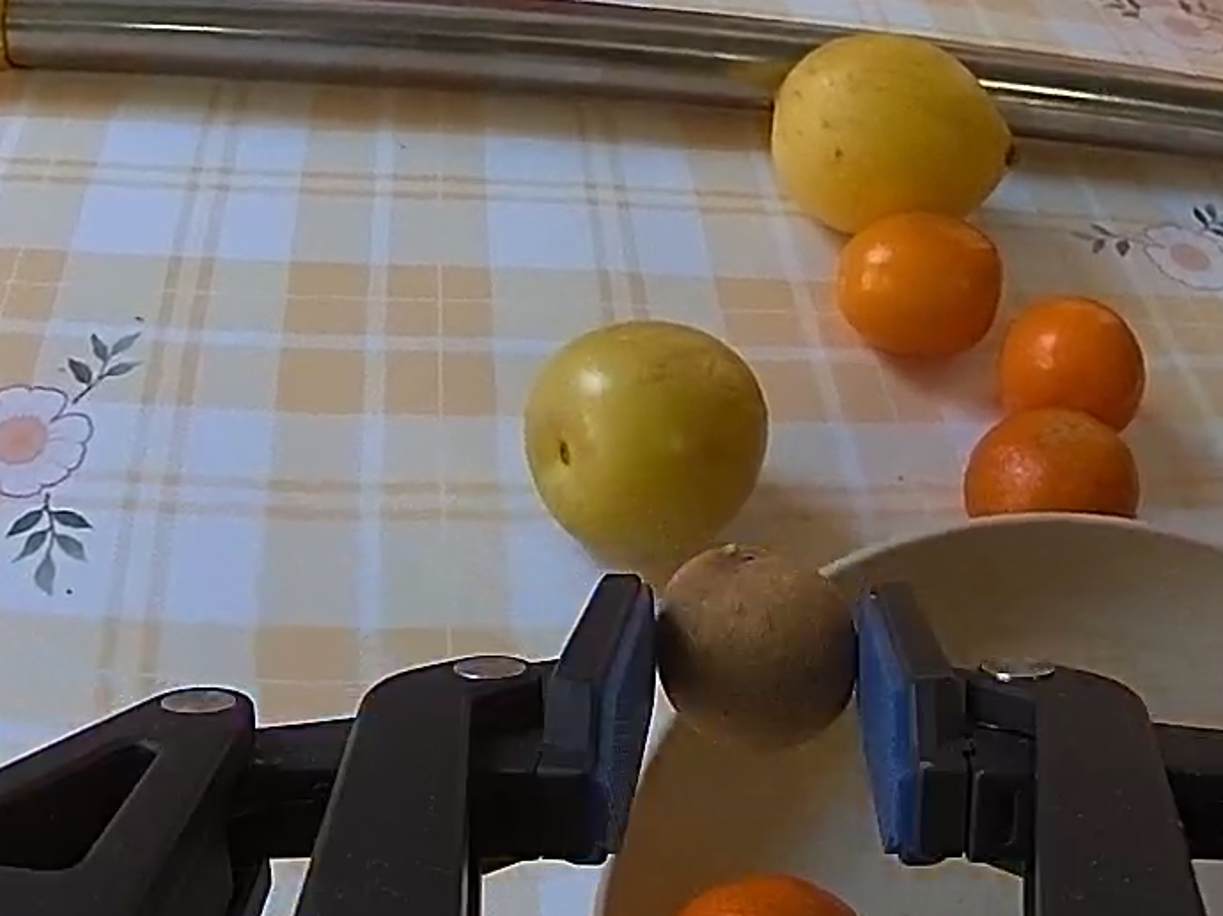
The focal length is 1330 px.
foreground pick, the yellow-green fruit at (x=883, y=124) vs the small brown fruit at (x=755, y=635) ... small brown fruit
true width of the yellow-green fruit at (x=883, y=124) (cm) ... 6
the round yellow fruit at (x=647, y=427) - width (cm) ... 5
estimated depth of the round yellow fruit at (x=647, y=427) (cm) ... 24
